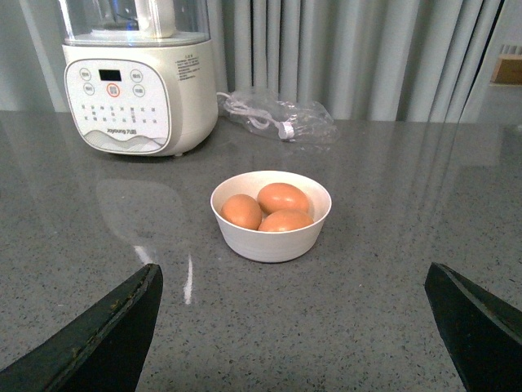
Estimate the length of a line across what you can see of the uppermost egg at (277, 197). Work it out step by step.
Real span ≈ 5.3 cm
Edge pixels: (257, 198), (307, 197)
Span in pixels = √((307 - 257)² + (198 - 197)²) = 50 px
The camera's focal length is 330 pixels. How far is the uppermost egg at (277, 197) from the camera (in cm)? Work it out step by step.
Distance = focal length × real span / span in pixels = 330 × 5.3 / 50 = 35.0 cm
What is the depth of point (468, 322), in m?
0.082
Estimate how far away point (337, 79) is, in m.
0.687
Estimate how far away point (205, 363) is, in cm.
22.3
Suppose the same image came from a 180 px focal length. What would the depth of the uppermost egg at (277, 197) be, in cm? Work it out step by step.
Distance = focal length × real span / span in pixels = 180 × 5.3 / 50 = 19.1 cm
